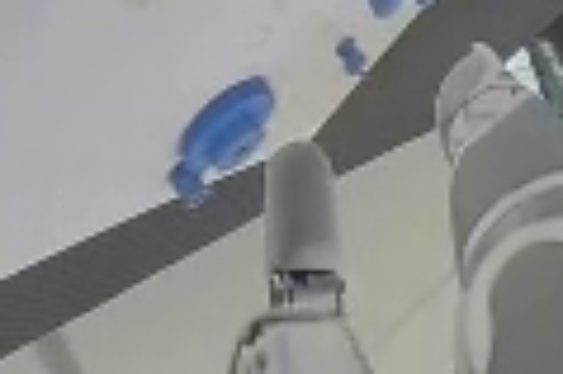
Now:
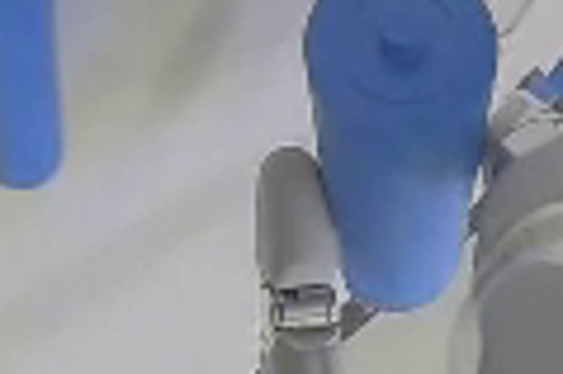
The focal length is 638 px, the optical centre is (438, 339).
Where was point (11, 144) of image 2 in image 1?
out of view
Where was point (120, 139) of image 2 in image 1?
out of view
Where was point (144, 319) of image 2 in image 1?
out of view
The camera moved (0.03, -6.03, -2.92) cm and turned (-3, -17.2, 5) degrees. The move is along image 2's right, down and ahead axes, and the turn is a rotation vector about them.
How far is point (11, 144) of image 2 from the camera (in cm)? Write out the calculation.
Same point in image 1: out of view, so can't triangulate
Estimated depth ≈ 8.9 cm
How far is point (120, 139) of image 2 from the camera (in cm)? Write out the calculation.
Same point in image 1: out of view, so can't triangulate
Estimated depth ≈ 13.6 cm
